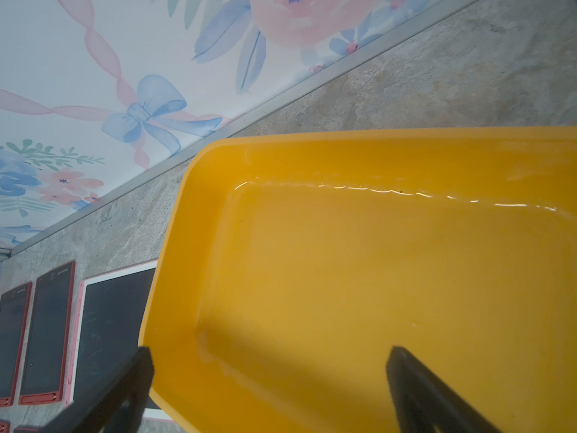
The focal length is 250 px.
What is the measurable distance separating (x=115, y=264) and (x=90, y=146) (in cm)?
18.5

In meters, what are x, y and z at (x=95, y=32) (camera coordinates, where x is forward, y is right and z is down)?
(0.259, -0.207, -0.184)

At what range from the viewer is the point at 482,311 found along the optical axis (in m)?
0.20

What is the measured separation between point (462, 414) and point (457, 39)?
316 mm

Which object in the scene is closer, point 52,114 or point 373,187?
point 373,187

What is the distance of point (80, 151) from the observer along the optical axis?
40.0cm

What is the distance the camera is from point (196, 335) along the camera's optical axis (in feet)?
0.98

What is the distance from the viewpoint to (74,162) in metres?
0.42

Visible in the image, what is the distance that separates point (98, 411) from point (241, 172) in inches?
10.67

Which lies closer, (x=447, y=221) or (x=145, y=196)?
(x=447, y=221)

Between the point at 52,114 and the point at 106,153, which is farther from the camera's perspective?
the point at 106,153

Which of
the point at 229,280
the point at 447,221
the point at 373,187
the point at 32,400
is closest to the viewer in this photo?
the point at 447,221

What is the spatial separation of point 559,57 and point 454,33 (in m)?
0.09

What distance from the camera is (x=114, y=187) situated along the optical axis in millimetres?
490

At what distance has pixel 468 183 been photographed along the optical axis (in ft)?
0.70

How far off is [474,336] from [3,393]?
781 millimetres

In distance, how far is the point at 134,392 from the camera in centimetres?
7.9

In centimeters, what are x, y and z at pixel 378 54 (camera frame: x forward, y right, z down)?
(28.8, 9.9, -16.9)

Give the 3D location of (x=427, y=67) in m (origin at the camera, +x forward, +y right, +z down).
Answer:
(0.268, 0.142, -0.142)

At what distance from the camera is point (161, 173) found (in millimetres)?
420

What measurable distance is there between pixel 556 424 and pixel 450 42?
0.30 meters

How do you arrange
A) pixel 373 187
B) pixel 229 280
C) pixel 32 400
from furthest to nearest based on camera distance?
pixel 32 400, pixel 229 280, pixel 373 187

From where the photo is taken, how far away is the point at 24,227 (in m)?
0.58
